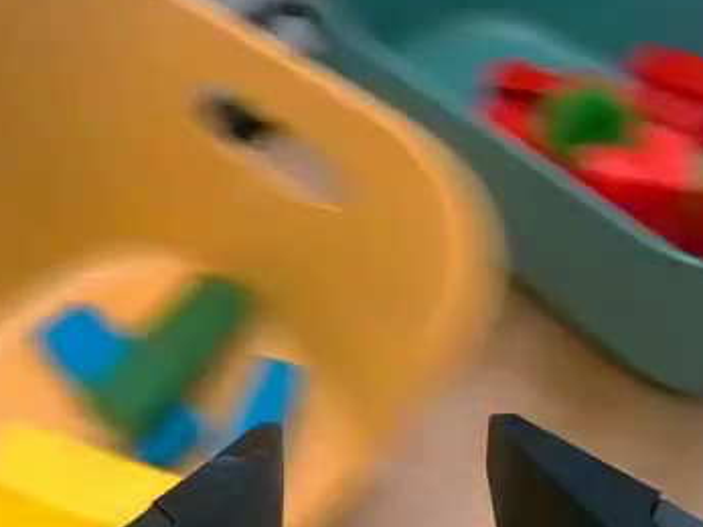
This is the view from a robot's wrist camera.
1. I'm about to grab the green block at column 163, row 363. How wide is it? Report lengths in millimetres. Leave out the unit.
25
2. How long is the green block at column 163, row 363 in reality? Report lengths in millimetres. Leave out the unit.
71
3. From this vantage point, how far off is the green block at column 163, row 363? Report lengths in millimetres. Leave out the unit.
235
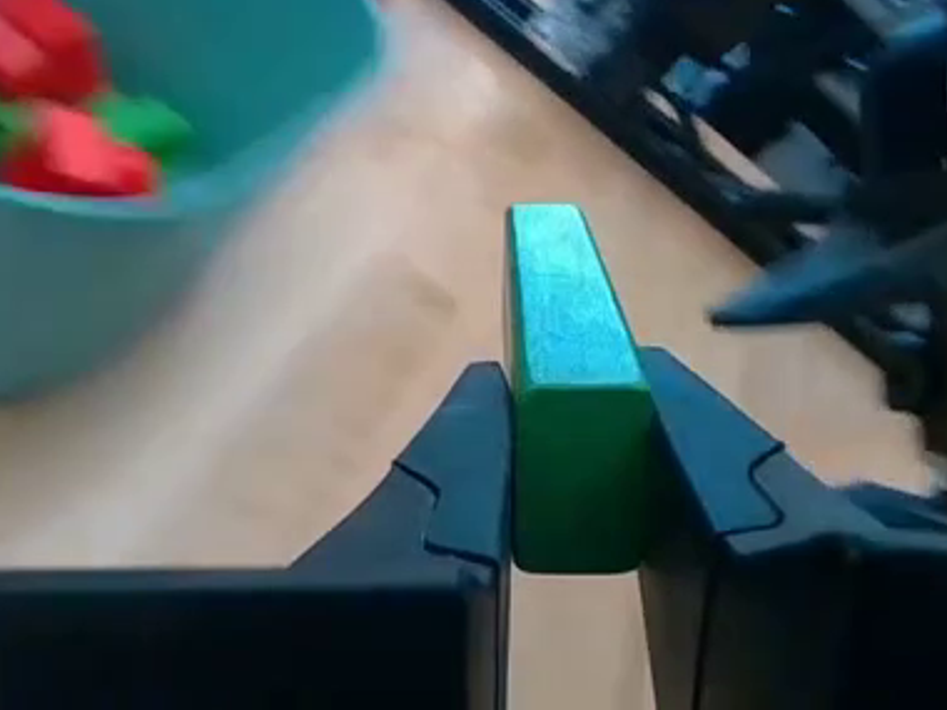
4. From this vantage point, how far off is the green block at column 581, row 394? Report lengths in millimetres. Leave out the unit.
81
